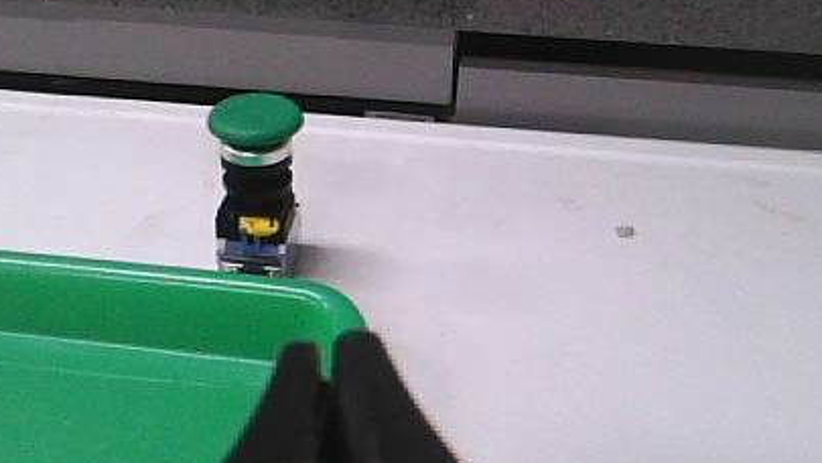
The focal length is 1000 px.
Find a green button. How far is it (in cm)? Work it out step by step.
Pixel: (252, 122)
Edges: (208, 121), (301, 121)
Size in pixels = 301 - 208 = 93 px
Real size ≈ 3.7 cm
Distance from the camera = focal length * real size / size in pixels = 1000 * 3.7 / 93 = 39.8 cm
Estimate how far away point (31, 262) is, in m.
0.395
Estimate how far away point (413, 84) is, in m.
0.557
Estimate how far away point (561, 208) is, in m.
0.479
